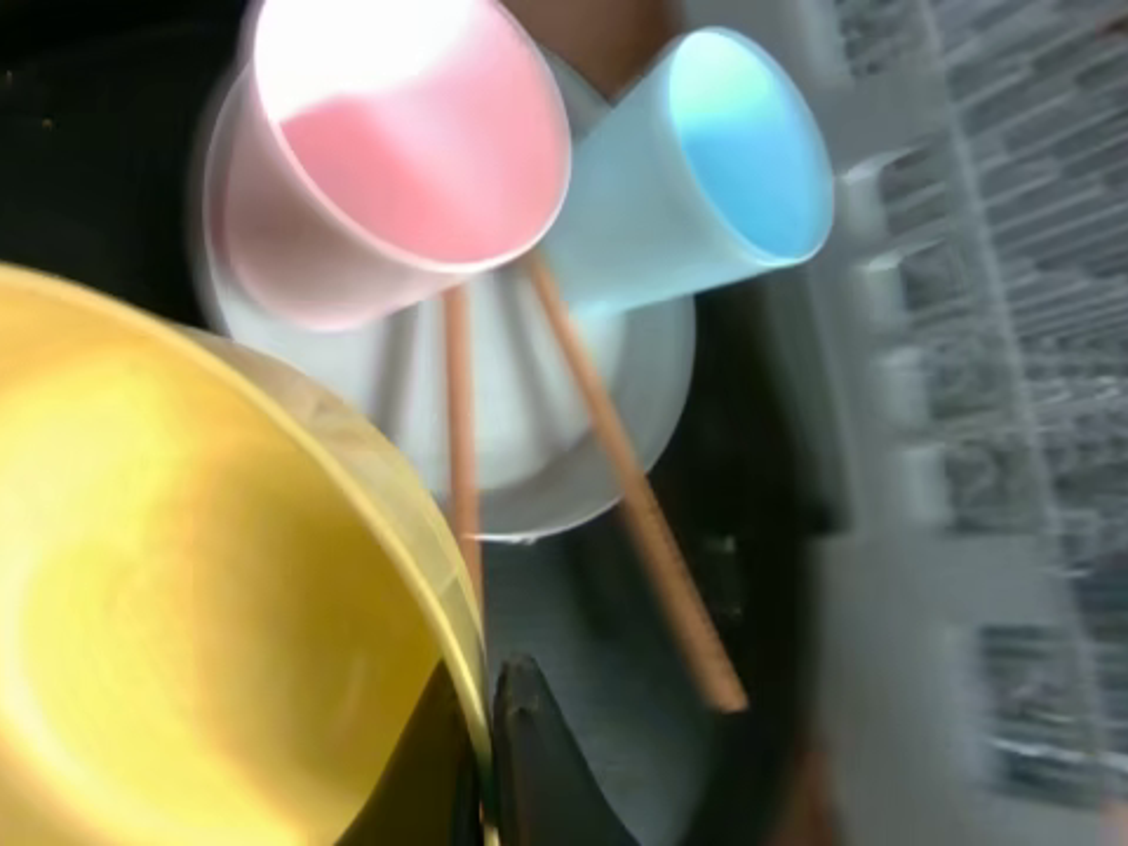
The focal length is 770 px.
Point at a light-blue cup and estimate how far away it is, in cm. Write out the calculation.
Pixel: (699, 198)
Edge pixels: (648, 75), (710, 286)
Size in the image = sqrt((710 - 648)**2 + (286 - 75)**2) = 220 px
Real size ~ 6.5 cm
Distance = focal length * real size / size in the image = 770 * 6.5 / 220 = 22.8 cm
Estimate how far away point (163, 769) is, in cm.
12.8
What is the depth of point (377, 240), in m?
0.152
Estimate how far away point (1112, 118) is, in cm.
51.5
